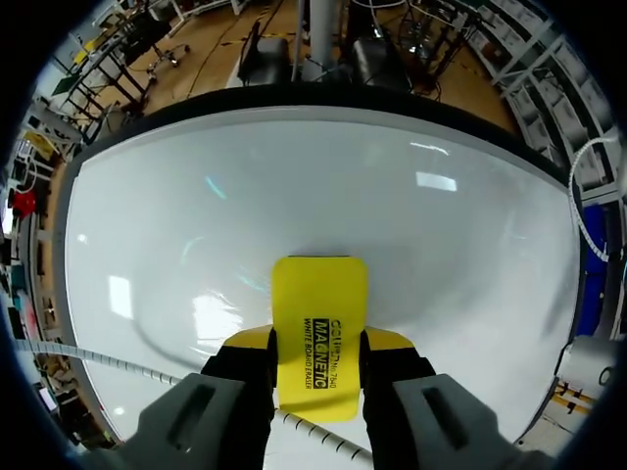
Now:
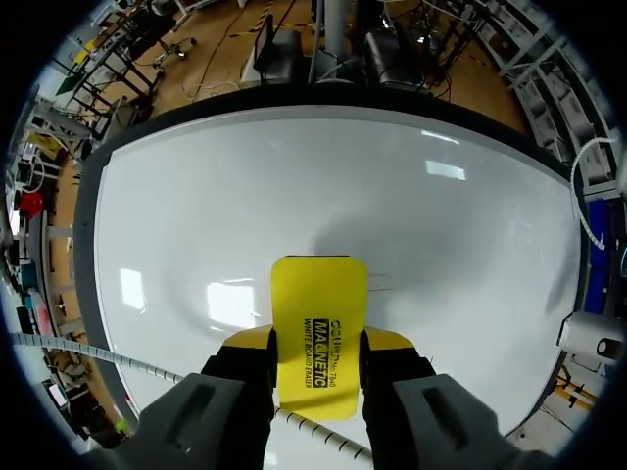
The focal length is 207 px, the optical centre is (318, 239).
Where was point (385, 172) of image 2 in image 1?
[346, 187]
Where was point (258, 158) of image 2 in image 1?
[195, 174]
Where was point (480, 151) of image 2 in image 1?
[475, 156]
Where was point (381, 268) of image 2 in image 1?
hidden
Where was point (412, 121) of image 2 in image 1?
[387, 120]
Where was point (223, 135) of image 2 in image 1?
[167, 149]
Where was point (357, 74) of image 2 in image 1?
[343, 82]
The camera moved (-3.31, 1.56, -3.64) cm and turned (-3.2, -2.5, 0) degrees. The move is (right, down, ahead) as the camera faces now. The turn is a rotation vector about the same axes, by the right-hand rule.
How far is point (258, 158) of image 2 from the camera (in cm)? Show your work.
Match in image 1: (195, 174)
Lens distortion: too large to triangulate
Estimated depth ~ 16.6 cm
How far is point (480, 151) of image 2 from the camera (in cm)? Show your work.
Match in image 1: (475, 156)
Lens distortion: too large to triangulate
Estimated depth ~ 15.8 cm
